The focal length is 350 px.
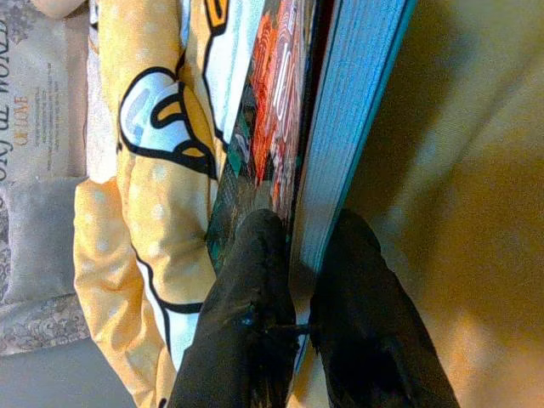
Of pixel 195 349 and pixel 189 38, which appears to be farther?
pixel 189 38

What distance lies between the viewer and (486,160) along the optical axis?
8.5 centimetres

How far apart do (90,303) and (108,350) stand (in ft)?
0.169

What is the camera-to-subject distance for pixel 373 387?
6.2 cm

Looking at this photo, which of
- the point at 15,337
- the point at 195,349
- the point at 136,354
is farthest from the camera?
the point at 15,337

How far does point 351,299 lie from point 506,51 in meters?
0.068

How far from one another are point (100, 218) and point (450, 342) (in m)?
0.311

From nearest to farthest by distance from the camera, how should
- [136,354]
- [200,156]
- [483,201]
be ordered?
1. [483,201]
2. [200,156]
3. [136,354]

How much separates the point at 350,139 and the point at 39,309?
4.135ft

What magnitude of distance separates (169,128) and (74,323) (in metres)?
1.075

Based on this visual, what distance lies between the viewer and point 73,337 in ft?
3.451

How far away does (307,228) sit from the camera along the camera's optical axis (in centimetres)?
7.3

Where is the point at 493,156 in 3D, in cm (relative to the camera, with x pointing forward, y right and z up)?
(8.4, 5.4, 1.1)

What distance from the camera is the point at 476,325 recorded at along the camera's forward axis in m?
0.088

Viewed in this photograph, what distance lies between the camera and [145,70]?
0.243 meters

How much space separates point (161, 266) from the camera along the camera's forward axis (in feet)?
0.679

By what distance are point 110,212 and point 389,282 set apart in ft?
1.021

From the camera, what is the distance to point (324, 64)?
6.2 cm

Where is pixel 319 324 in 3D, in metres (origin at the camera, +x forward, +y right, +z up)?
(0.071, 0.010, -0.026)

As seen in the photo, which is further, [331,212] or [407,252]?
[407,252]

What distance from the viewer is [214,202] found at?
0.222 metres

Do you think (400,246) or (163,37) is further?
(163,37)

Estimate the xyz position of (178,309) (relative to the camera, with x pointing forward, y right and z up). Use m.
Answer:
(0.206, -0.055, -0.065)
